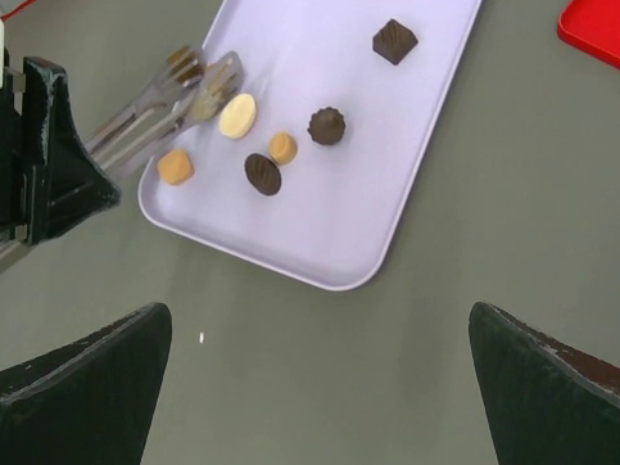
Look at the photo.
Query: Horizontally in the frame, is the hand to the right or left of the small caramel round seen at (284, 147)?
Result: right
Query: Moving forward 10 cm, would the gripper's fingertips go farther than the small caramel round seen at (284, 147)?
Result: No
